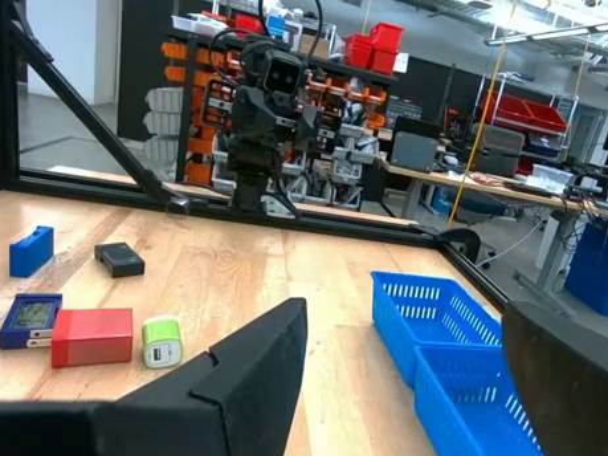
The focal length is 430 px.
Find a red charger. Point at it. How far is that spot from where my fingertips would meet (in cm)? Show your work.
Where the fingertips would meet: at (403, 315), depth ≈ 10.9 cm
Red charger: at (92, 332), depth ≈ 33.7 cm
Forward = object depth - fingertip depth = 33.7 - 10.9 = 22.8 cm
Right of the fingertips ≈ -22.4 cm
Down from the fingertips ≈ 5.2 cm
Straight-line distance = √(forward² + right² + down²) = √(22.8² + (-22.4)² + 5.2²) = 32.4 cm
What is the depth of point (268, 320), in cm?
9.0
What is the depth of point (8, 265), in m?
0.446
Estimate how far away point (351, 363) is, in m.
0.418
